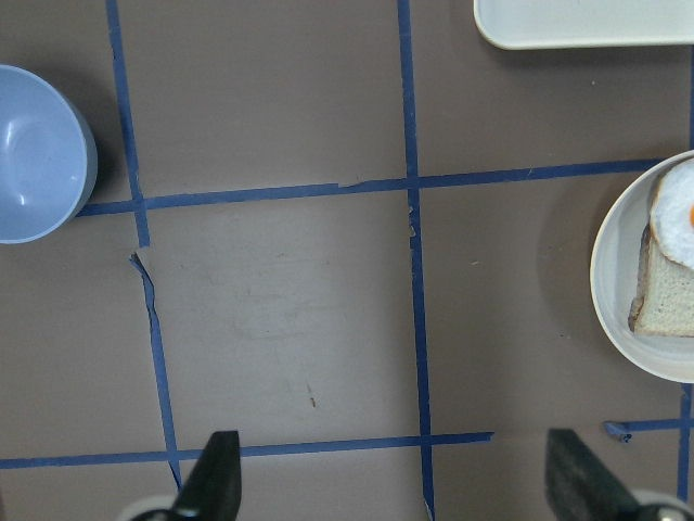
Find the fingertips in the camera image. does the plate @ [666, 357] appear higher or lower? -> higher
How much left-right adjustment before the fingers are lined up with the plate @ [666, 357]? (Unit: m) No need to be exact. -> right by 0.27 metres
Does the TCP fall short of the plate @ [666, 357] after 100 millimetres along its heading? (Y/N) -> Y
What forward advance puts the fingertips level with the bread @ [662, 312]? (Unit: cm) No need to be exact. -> 27 centimetres
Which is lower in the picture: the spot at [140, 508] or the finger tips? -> the spot at [140, 508]
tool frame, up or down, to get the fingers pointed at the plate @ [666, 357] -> down
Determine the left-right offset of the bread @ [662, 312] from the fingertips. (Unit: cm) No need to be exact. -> right by 25 centimetres
